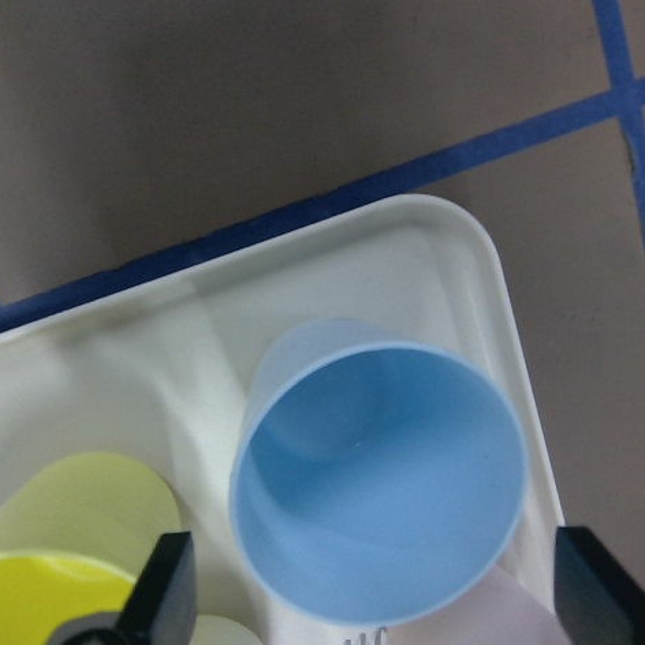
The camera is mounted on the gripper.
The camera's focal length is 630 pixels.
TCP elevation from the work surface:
8.4 cm.
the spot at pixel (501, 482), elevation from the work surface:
7.1 cm.
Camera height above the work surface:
22.5 cm.
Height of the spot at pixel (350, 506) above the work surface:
3.4 cm.
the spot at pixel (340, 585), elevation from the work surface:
6.9 cm.
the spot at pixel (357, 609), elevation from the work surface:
7.8 cm.
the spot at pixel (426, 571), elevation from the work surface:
7.2 cm.
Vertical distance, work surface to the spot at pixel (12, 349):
0.0 cm.
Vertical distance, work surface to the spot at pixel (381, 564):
6.3 cm.
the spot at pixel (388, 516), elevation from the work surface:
4.6 cm.
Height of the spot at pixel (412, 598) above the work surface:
7.9 cm.
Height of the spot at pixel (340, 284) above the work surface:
0.0 cm.
